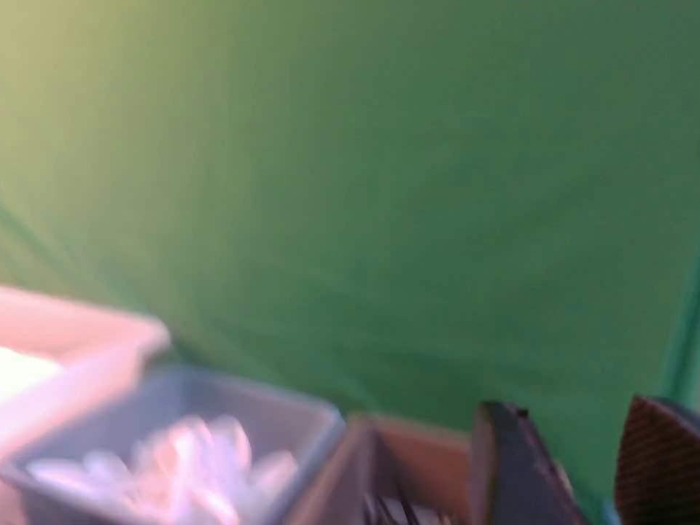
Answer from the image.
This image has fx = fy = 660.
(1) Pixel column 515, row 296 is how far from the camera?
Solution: Approximately 0.723 m
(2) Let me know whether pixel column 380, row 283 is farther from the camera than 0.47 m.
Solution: Yes
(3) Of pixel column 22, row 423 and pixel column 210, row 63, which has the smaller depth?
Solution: Pixel column 22, row 423
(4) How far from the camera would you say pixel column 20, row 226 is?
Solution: Approximately 0.821 m
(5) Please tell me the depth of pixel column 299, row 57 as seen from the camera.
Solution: Approximately 0.750 m
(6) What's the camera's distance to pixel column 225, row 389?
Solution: Approximately 0.772 m
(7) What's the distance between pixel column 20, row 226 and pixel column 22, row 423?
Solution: Approximately 0.331 m
